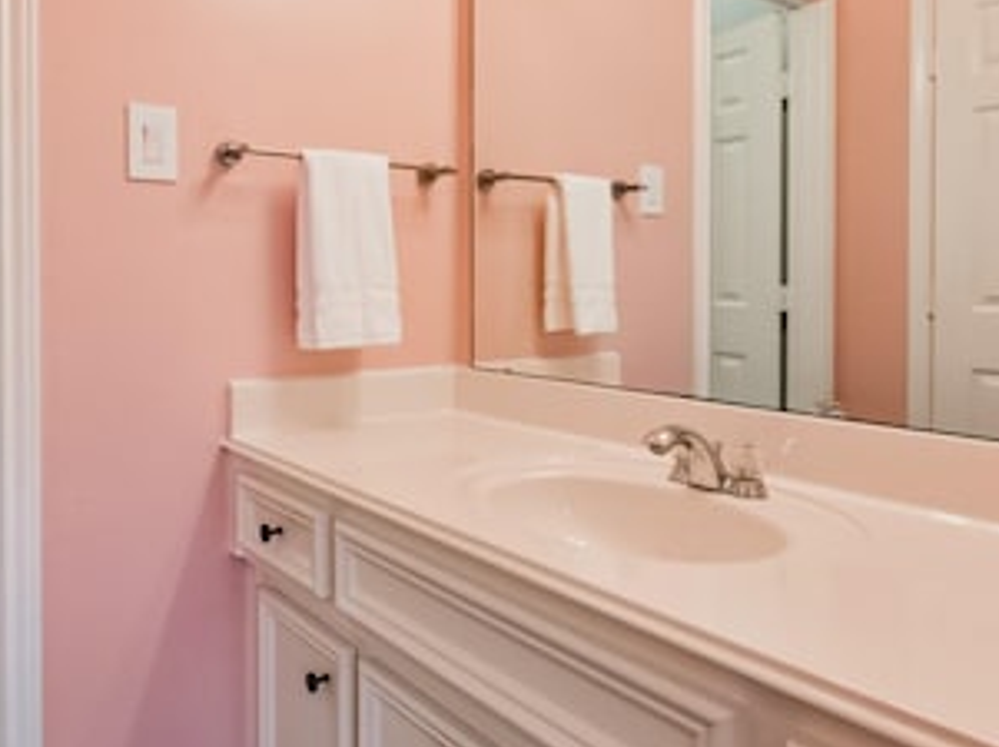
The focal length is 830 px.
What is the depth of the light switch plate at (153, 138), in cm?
139.0
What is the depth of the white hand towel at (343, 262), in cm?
150.8
